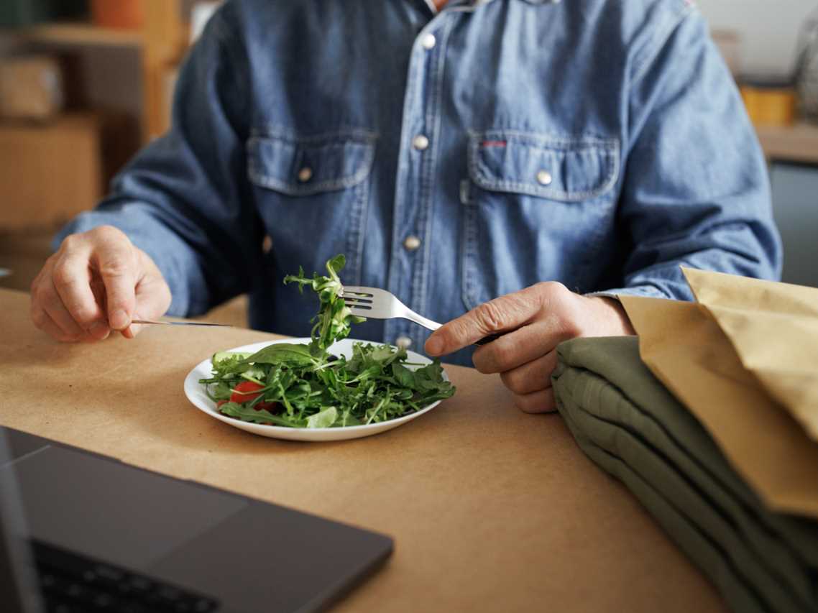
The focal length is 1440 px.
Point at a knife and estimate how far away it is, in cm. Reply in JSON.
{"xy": [176, 323], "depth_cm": 125.4}
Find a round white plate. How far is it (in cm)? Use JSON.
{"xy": [286, 430], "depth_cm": 105.1}
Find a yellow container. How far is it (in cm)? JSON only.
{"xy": [770, 104], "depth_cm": 253.2}
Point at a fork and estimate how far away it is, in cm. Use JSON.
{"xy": [389, 307], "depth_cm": 116.8}
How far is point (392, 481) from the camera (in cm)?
102.4
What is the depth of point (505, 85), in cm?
151.1
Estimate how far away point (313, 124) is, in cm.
159.4
